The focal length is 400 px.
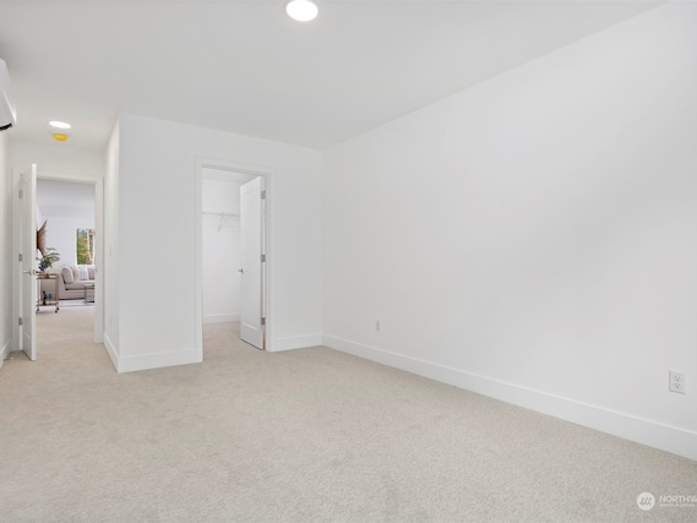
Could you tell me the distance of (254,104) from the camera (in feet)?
11.6

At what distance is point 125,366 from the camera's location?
362cm

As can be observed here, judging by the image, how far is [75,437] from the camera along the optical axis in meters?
2.26

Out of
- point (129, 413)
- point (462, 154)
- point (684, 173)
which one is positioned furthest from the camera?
point (462, 154)

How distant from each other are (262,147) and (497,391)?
3472 millimetres

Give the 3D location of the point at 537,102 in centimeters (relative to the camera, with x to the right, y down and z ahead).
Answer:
(131, -111, 281)

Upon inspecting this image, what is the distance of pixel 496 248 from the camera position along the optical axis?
3.06 meters

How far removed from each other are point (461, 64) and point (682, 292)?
1.98 meters

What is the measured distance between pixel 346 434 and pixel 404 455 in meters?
0.40

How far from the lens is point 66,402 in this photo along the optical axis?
2835 mm

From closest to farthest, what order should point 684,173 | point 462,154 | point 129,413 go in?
point 684,173 < point 129,413 < point 462,154

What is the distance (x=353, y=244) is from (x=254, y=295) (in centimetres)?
146

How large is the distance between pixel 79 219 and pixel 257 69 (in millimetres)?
11683

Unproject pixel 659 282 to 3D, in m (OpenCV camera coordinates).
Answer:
(1.73, 0.12, 2.26)

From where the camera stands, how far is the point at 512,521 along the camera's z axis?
62.6 inches

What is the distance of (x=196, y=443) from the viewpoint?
221cm

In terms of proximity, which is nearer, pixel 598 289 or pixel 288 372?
pixel 598 289

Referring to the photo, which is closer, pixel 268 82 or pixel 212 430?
pixel 212 430

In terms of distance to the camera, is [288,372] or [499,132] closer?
[499,132]

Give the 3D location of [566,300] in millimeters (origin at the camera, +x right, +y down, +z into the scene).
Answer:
(1424, 257, 2637)

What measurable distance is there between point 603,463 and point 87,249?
44.9ft

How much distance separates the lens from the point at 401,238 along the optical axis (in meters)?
3.90

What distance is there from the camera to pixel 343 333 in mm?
4637
